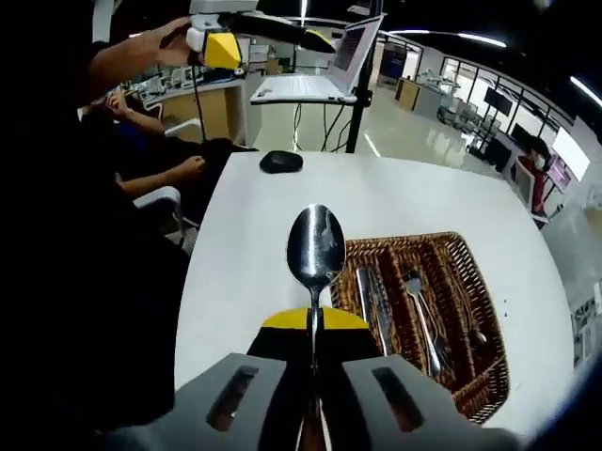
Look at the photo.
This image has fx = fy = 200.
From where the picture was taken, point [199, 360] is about 0.18 m away.
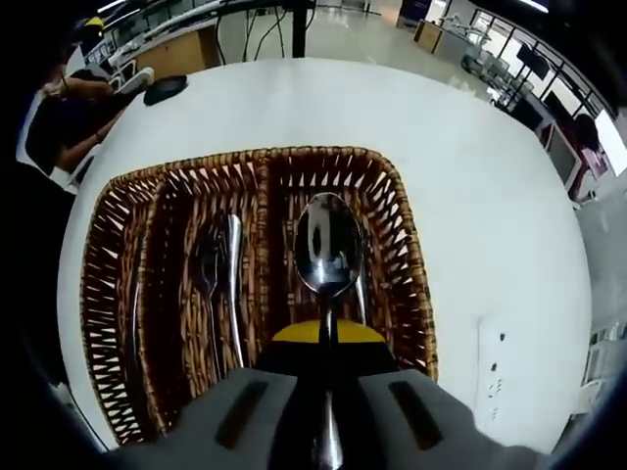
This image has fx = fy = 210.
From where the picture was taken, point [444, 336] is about 0.14 m away.
